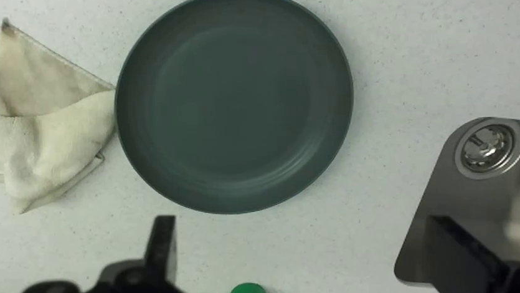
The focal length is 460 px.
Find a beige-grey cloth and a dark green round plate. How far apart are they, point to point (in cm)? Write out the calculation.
Beige-grey cloth: at (30, 148), depth ≈ 48.6 cm
Dark green round plate: at (235, 88), depth ≈ 49.8 cm
Gap in the image plane ≈ 22.8 cm
Depth gap = 49.8 - 48.6 = 1.2 cm
Straight-line distance = √(gap in the image plane² + depth gap²) = √(22.8² + 1.2²) = 22.8 cm
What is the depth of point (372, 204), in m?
0.589
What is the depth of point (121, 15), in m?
0.458
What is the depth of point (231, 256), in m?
0.613
